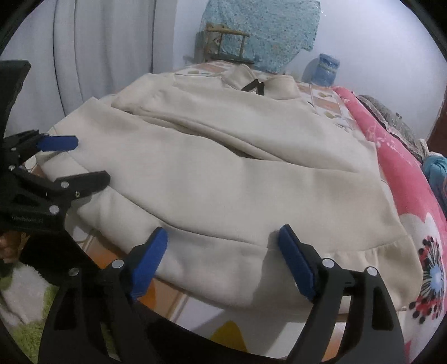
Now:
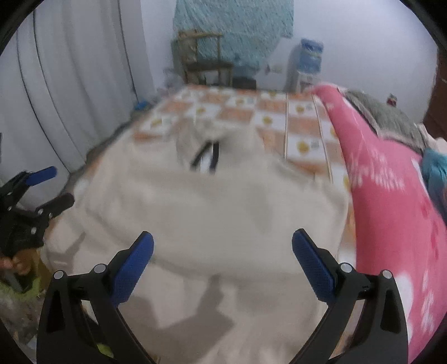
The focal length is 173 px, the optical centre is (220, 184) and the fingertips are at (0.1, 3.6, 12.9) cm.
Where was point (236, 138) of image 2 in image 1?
[281, 82]
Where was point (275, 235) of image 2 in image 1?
[328, 143]
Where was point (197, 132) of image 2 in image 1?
[245, 71]
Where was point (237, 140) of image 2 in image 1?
[281, 83]
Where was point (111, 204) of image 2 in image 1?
[151, 99]
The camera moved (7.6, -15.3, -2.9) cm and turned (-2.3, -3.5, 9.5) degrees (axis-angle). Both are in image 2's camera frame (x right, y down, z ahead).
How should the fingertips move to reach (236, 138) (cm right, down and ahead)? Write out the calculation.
Same point in image 1: (281, 82)
Lens distortion: too large to triangulate
Depth by eye ≈ 30.6 cm
Right of the camera ≈ 2.8 cm
Down from the camera ≈ -8.5 cm
Offset = (right, down, depth) - fingertips = (2.8, -8.5, 30.6) - (0.1, 3.6, 12.9) = (2.7, -12.1, 17.7) cm
Between the fingers? no
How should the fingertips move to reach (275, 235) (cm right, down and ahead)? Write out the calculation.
Same point in image 1: (328, 143)
Lens distortion: too large to triangulate
Depth by eye ≈ 21.3 cm
Right of the camera ≈ 7.1 cm
Down from the camera ≈ 6.6 cm
Offset = (right, down, depth) - fingertips = (7.1, 6.6, 21.3) - (0.1, 3.6, 12.9) = (7.0, 3.0, 8.4) cm
Between the fingers? no
